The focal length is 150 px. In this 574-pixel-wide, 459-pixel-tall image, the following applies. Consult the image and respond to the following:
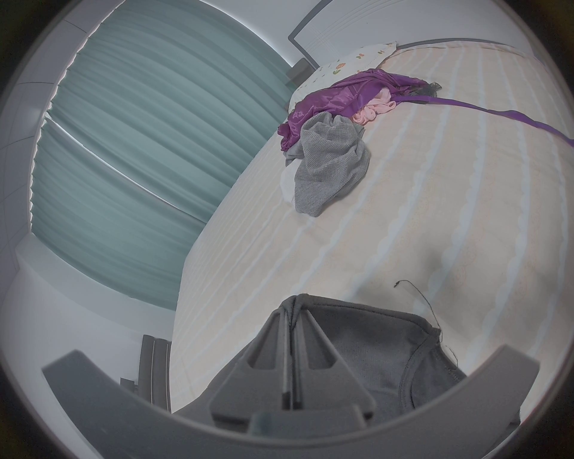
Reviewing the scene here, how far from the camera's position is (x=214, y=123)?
3.480 feet

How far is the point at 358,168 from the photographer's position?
0.24 m

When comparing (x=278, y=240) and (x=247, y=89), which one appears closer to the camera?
(x=278, y=240)

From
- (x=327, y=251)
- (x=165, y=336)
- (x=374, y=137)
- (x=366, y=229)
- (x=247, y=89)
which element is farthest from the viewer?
(x=165, y=336)

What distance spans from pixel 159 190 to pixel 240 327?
142.4 centimetres

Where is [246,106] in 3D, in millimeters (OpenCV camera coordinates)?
(-350, -1073, 1106)

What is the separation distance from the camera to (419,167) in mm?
181

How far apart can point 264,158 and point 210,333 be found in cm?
83.8

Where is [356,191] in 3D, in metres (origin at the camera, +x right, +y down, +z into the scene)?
(0.124, -0.067, 0.255)

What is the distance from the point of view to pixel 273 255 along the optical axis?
1.115 feet

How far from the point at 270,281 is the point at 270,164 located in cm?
55.0

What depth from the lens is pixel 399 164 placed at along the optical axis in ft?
0.69

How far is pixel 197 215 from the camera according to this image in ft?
4.46

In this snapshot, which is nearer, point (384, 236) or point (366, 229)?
point (384, 236)

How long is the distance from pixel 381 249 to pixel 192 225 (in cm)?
167.2

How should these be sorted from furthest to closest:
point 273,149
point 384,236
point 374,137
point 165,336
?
1. point 165,336
2. point 273,149
3. point 374,137
4. point 384,236

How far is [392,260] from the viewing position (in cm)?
16.6

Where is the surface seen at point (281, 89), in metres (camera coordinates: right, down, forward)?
(-0.046, -1.347, 1.171)

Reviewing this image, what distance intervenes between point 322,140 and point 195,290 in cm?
76.5

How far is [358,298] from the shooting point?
0.17 m

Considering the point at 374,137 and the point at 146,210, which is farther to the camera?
the point at 146,210

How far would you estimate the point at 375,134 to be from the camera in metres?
0.28

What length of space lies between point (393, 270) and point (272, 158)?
2.272 feet
